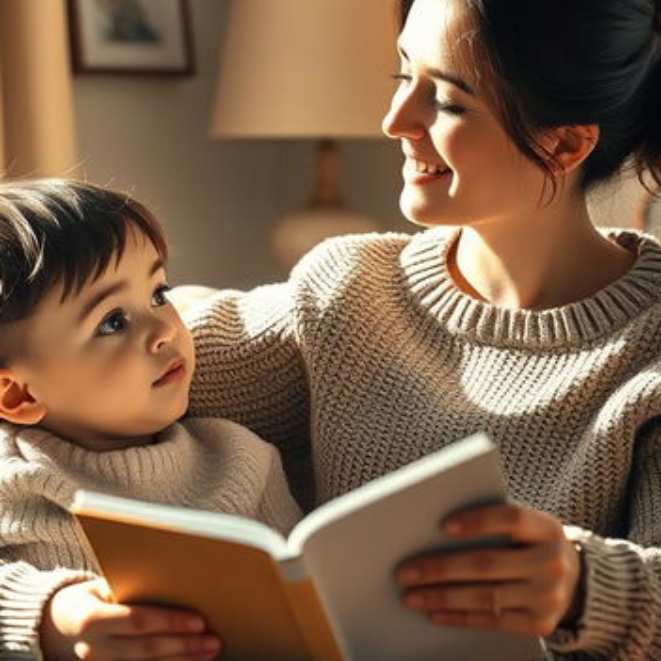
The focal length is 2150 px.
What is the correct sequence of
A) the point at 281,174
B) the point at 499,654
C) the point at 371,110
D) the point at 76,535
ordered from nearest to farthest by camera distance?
the point at 499,654 < the point at 76,535 < the point at 371,110 < the point at 281,174

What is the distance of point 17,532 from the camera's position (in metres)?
1.73

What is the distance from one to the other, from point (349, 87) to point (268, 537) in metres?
2.65

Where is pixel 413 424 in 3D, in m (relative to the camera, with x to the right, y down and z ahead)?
(0.07, 0.08, 1.86)

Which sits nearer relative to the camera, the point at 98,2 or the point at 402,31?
the point at 402,31

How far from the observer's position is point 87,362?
1.80 m

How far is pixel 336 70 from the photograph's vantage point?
12.6ft

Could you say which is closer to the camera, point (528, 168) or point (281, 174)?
point (528, 168)

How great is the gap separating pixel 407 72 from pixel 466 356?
10.0 inches

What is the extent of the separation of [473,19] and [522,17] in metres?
0.04

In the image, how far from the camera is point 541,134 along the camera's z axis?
1.83 metres

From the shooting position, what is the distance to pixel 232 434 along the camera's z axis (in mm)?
1905

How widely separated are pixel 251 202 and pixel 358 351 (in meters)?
2.67

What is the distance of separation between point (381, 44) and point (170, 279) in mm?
728

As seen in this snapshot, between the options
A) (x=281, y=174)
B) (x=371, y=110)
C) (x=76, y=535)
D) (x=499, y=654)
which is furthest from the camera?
(x=281, y=174)

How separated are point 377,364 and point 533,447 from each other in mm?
175

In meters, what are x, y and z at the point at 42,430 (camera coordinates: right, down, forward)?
(-0.25, 0.09, 1.84)

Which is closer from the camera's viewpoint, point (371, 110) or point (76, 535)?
point (76, 535)

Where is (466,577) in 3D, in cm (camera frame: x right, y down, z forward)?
(8, 15, 130)

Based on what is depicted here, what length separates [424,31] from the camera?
6.07 feet

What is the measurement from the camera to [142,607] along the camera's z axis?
4.79 ft

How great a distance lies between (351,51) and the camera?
12.6 ft

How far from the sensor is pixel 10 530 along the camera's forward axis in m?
1.73
